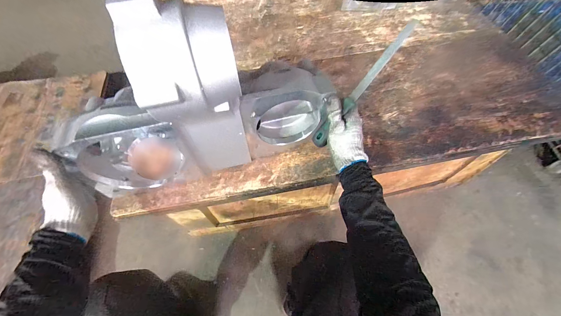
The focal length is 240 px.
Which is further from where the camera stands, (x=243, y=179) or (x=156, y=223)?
(x=156, y=223)

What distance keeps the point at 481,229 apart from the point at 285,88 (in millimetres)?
993

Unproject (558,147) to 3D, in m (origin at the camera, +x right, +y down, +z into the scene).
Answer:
(1.048, -0.041, 0.923)

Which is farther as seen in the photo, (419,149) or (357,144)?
(419,149)

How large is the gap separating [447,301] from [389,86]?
71.9cm

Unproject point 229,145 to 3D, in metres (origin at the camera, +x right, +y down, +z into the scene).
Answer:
(-0.099, -0.024, 0.471)

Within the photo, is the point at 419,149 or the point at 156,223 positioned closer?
the point at 419,149

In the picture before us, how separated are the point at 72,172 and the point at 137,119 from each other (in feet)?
0.483

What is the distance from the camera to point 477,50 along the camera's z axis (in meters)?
0.702

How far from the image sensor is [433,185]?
0.948 m

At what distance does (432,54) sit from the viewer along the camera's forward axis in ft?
2.262

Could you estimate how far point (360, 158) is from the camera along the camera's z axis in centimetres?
41.2

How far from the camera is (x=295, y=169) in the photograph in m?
0.520

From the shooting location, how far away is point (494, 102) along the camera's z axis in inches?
23.52

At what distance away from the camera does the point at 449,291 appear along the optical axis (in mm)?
803

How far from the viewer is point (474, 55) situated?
0.689m

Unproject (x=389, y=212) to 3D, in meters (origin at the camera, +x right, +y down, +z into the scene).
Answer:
(0.165, 0.082, 0.370)

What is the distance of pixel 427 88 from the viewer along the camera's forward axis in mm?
618

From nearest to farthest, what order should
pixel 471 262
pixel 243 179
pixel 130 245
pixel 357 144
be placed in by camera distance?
pixel 357 144 < pixel 243 179 < pixel 471 262 < pixel 130 245

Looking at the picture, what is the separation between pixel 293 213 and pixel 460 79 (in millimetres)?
634

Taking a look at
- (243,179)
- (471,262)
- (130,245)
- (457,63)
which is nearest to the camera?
(243,179)

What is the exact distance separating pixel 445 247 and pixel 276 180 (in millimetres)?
782

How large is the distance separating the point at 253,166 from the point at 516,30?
1293 millimetres
